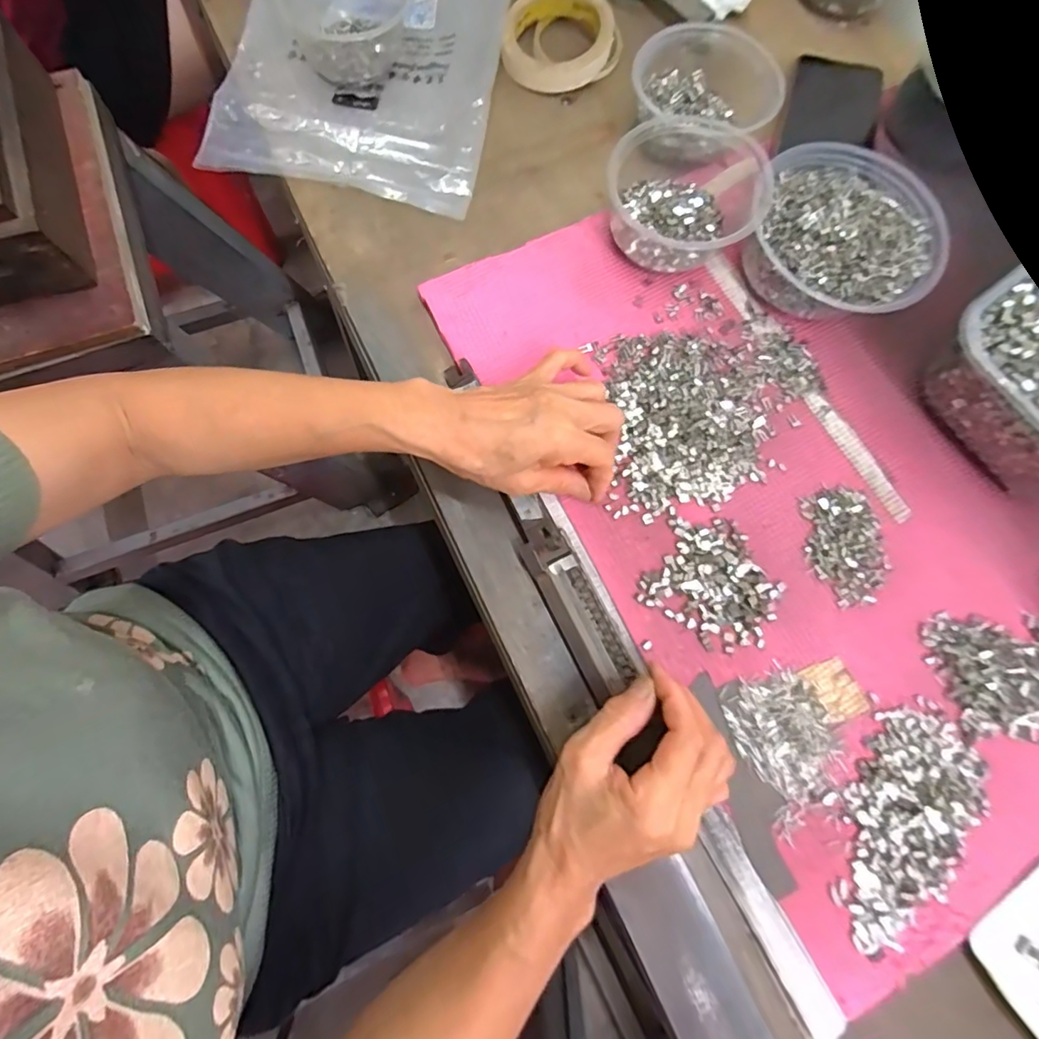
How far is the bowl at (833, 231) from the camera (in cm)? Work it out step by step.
Edge pixels: (740, 250), (949, 250)
Real span ≈ 15.8 cm
Span in pixels = 949 − 740 = 209 px
Focal length ≈ 540 px
Depth = focal length × real span / span in pixels = 540 × 15.8 / 209 = 40.8 cm
